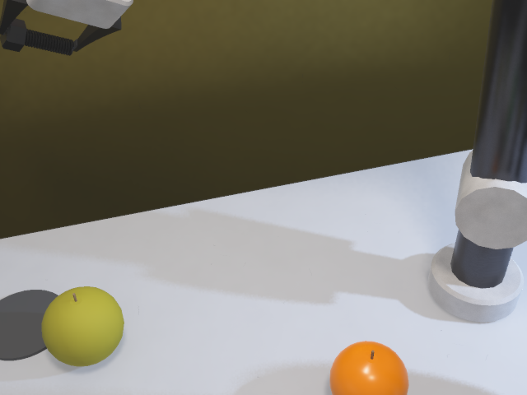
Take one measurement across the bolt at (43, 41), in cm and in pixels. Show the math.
Physical size ≈ 7.6 cm
Edge pixels: (6, 32), (72, 49)
Size in pixels = sqrt((72 - 6)^2 + (49 - 32)^2) = 68 px
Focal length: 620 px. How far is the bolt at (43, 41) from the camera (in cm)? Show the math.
Depth = focal length * physical size / size in pixels = 620 * 7.6 / 68 = 69.3 cm
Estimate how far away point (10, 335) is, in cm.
68.2
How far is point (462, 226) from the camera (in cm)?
62.4
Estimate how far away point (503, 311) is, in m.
0.677
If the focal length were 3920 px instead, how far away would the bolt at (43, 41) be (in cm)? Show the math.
Depth = focal length * physical size / size in pixels = 3920 * 7.6 / 68 = 438.1 cm
